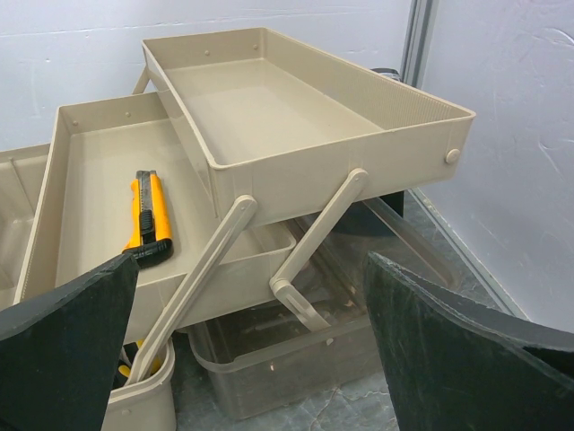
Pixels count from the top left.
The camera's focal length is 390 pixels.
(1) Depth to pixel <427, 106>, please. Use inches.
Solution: 10.9
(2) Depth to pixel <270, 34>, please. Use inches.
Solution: 19.7
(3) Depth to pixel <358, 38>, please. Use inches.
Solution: 24.9
